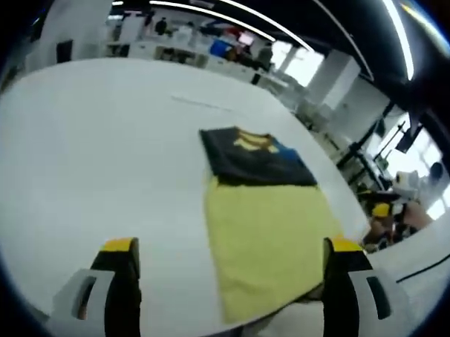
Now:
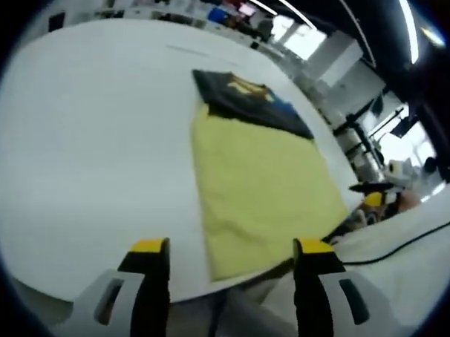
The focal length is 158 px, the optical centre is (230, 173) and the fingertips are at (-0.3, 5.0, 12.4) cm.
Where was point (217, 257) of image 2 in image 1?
[229, 304]
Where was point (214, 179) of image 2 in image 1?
[226, 248]
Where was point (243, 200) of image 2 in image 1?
[250, 262]
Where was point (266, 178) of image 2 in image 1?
[271, 239]
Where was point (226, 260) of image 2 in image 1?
[236, 307]
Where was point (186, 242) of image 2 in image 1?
[201, 288]
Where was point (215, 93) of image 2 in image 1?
[223, 158]
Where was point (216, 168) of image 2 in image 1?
[227, 237]
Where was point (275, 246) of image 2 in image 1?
[281, 295]
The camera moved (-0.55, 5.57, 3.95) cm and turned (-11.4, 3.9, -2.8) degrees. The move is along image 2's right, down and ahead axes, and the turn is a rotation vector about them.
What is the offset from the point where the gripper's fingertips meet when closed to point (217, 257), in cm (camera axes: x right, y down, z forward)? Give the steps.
In image 1: (229, 304)
Lens distortion: too large to triangulate
Estimated depth ≈ 14.0 cm
Right of the camera ≈ -1.3 cm
Down from the camera ≈ 8.2 cm
Offset = (right, down, depth) − fingertips = (-1.3, 8.2, 14.0) − (-0.3, 5.0, 12.4) = (-1.0, 3.2, 1.6) cm
Between the fingers? no
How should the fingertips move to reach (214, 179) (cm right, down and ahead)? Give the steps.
In image 1: (226, 248)
Lens distortion: too large to triangulate
Estimated depth ≈ 18.5 cm
Right of the camera = (x − centre x) × depth / focal length = (214 − 230) × 18.5 / 158 = -1.9 cm
Down from the camera = (y − centre y) × depth / focal length = (179 − 173) × 18.5 / 158 = 0.7 cm
Offset = (right, down, depth) − fingertips = (-1.9, 0.7, 18.5) − (-0.3, 5.0, 12.4) = (-1.6, -4.3, 6.1) cm
Between the fingers? no
